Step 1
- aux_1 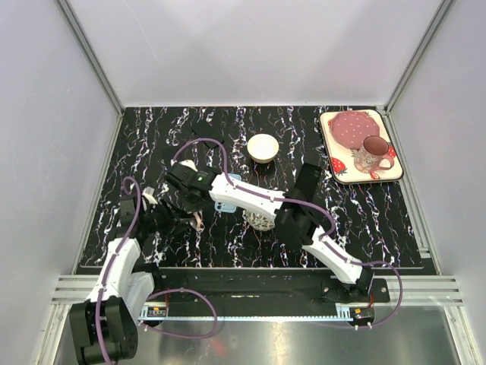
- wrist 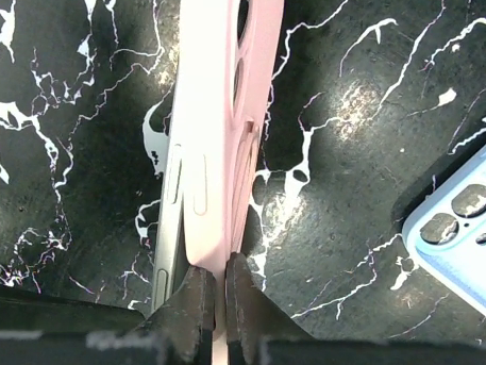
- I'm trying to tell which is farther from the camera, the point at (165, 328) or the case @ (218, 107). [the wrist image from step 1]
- The case @ (218, 107) is the farther one.
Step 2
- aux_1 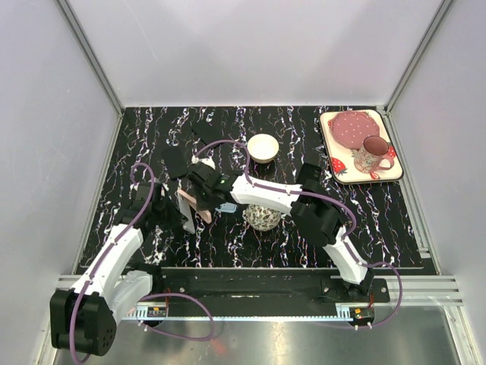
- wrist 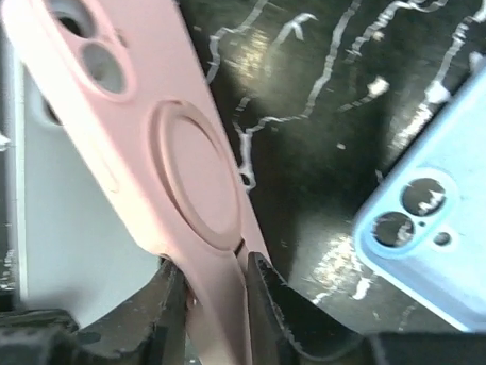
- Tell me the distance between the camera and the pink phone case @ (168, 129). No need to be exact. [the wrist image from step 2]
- The camera is 131 mm from the pink phone case @ (168, 129).
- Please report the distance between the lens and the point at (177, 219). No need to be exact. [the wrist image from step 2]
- 123 mm or so.
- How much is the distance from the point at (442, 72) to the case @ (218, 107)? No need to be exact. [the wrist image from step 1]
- It comes to 105 mm.
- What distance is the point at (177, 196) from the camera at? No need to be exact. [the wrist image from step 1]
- About 121 mm.
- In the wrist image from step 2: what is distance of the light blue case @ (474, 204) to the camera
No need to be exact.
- About 161 mm from the camera.
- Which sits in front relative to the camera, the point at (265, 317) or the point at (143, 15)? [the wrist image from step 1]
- Going with the point at (265, 317).
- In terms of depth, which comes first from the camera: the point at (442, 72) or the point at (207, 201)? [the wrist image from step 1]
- The point at (207, 201) sits closer.
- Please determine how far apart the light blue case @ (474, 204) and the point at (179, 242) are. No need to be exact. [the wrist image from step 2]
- ~114 mm
